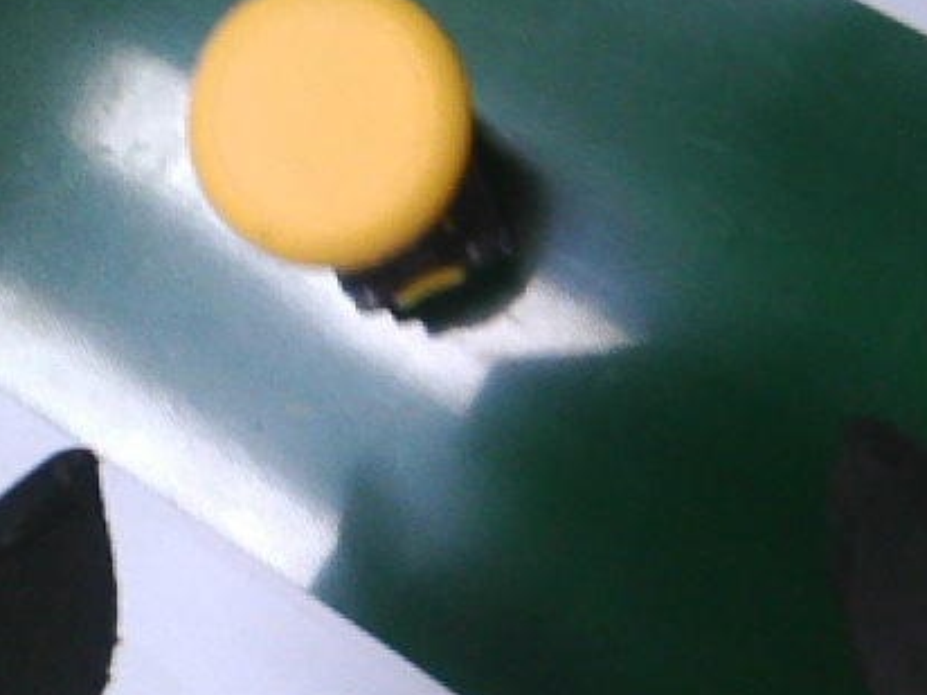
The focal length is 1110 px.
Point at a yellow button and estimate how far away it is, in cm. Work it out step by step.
Position in the image: (334, 93)
Opposite edges: (192, 96), (469, 140)
Span in pixels = √((469 - 192)² + (140 - 96)²) = 280 px
Physical span ≈ 3.6 cm
Distance = focal length · physical span / span in pixels = 1110 · 3.6 / 280 = 14.3 cm
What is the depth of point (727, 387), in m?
0.203
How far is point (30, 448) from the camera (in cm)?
28.9
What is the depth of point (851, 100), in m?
0.208
